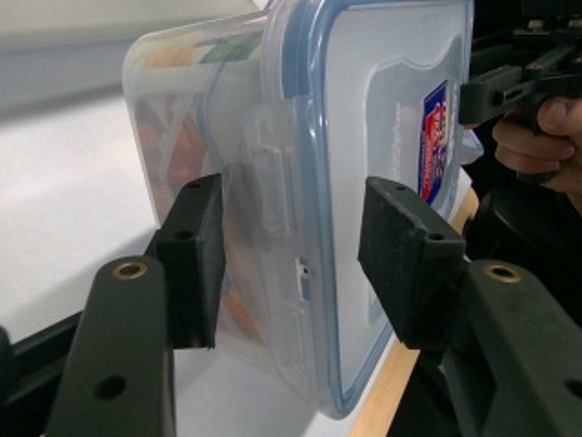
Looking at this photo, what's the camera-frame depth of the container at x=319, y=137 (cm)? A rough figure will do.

10

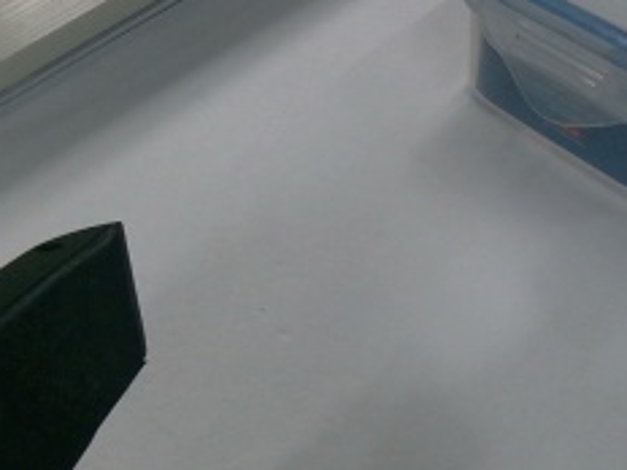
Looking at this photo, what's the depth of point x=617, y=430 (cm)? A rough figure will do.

13

